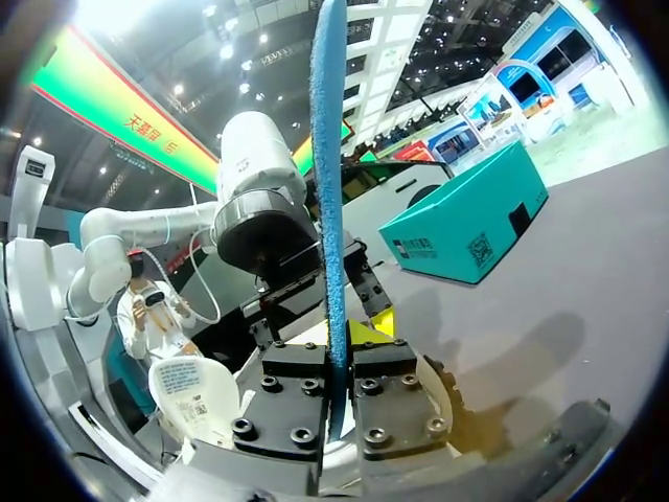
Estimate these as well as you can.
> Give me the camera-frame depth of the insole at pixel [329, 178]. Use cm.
6.7 centimetres
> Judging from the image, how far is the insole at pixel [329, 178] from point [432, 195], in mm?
684 millimetres
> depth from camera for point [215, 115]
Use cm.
463.2 centimetres
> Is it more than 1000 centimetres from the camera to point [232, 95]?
no
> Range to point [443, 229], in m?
0.304 metres
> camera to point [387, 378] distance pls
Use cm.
6.8 centimetres
